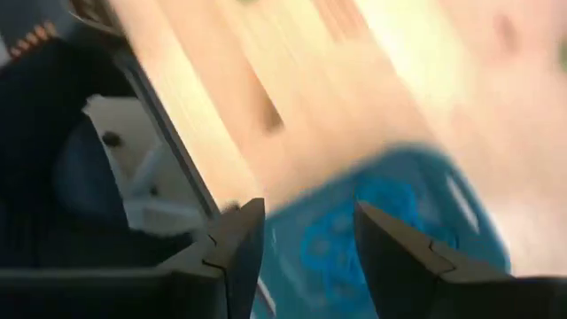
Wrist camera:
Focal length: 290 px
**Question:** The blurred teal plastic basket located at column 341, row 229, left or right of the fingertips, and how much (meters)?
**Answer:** Looks like 0.034 m to the right.

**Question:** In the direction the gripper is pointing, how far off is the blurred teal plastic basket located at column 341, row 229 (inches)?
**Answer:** 3.9 in or so.

